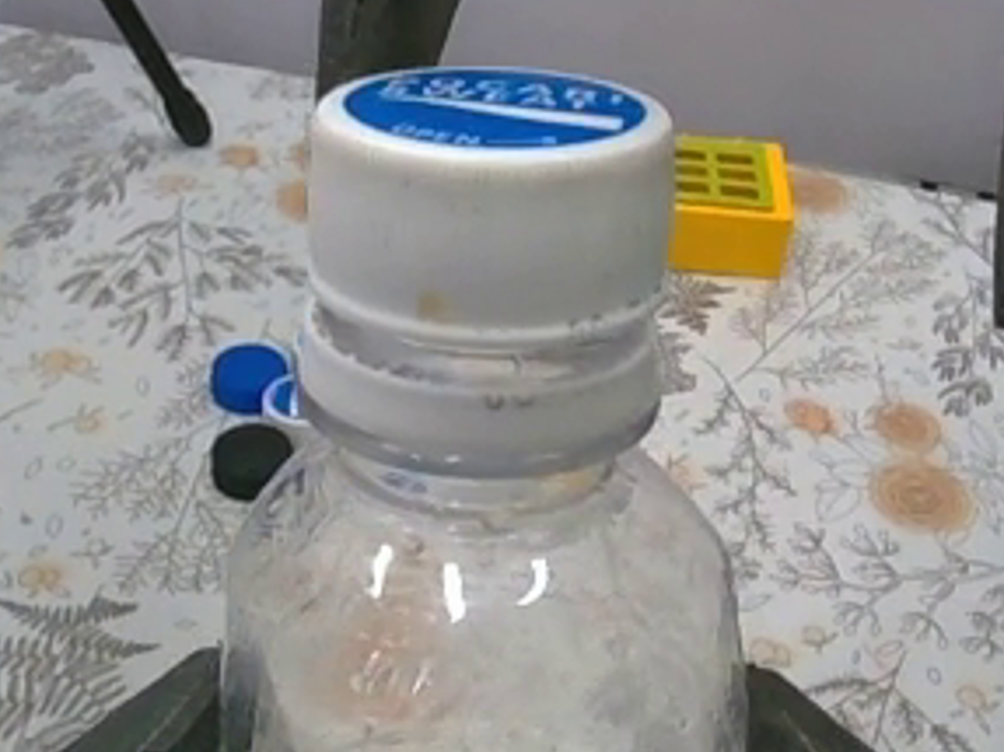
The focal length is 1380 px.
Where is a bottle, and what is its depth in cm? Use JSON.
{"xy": [484, 680], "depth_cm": 11.5}
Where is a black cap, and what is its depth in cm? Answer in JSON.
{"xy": [236, 463], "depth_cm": 49.2}
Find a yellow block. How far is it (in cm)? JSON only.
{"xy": [732, 190], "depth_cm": 61.0}
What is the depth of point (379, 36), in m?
0.122
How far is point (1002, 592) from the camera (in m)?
0.489
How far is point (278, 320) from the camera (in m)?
0.570
